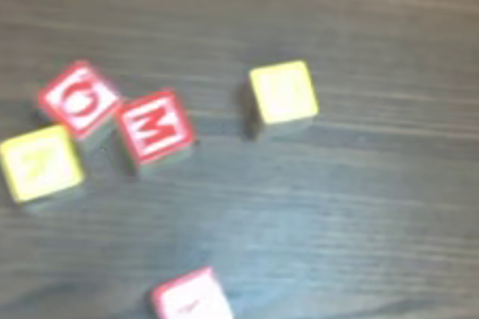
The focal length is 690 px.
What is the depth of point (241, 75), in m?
0.38
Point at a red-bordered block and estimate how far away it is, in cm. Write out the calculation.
Location: (81, 101)
Edge pixels: (58, 79), (103, 124)
Size in pixels = √((103 - 58)² + (124 - 79)²) = 64 px
True size ≈ 3.0 cm
Distance = focal length × true size / size in pixels = 690 × 3.0 / 64 = 32.3 cm
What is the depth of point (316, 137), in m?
0.39
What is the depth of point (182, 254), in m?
0.35
